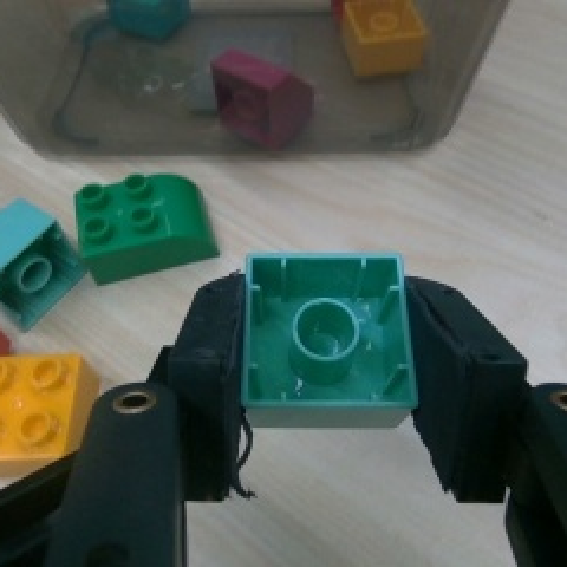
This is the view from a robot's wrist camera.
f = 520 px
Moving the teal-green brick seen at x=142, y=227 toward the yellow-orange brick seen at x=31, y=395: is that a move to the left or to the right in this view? left
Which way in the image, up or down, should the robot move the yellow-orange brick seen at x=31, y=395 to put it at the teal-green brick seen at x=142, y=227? up
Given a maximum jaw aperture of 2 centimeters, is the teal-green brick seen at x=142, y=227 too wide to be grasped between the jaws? yes
